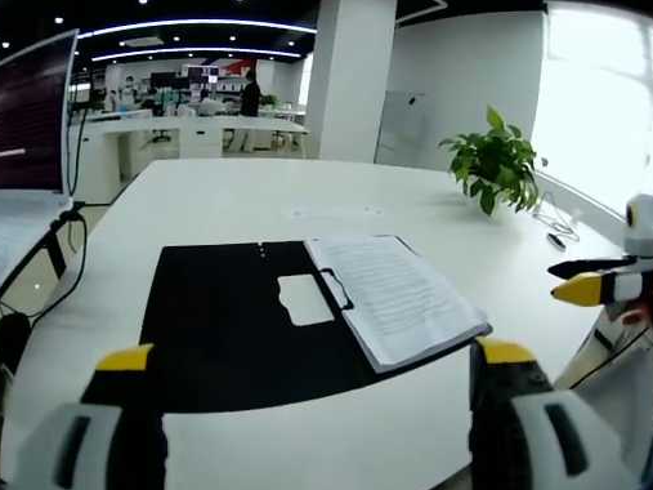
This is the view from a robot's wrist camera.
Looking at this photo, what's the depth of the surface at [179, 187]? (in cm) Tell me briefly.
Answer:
About 70 cm from the camera.
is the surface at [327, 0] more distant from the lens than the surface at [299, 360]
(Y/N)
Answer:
Y.
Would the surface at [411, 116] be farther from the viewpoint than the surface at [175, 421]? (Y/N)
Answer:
Y.
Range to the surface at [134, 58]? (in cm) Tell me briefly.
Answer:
Maybe 407 cm.
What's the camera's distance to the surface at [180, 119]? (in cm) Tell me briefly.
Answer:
Maybe 243 cm.
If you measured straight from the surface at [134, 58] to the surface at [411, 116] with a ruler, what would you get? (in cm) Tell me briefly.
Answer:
639 cm
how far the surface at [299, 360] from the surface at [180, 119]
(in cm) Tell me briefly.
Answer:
Around 304 cm, point to point.
